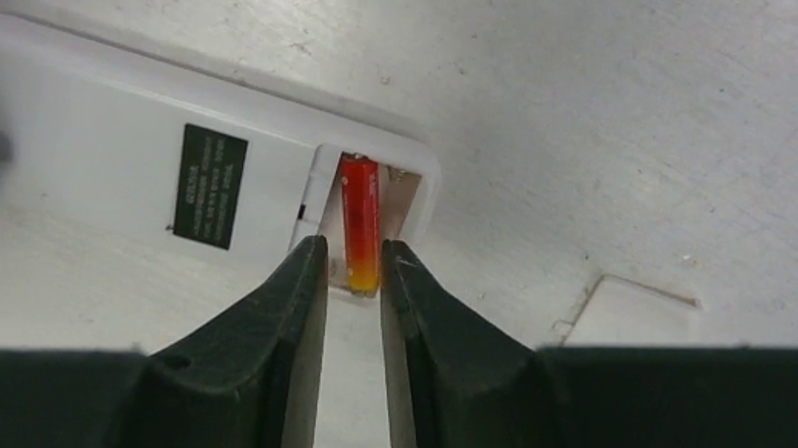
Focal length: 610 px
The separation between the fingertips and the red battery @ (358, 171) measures 0.02 metres.
